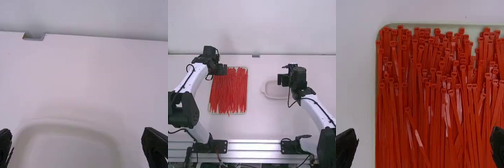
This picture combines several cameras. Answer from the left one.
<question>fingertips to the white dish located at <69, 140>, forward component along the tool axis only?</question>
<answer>It's 11.6 cm.</answer>
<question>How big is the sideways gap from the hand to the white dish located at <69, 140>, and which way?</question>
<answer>Best guess: 1.5 cm left.</answer>
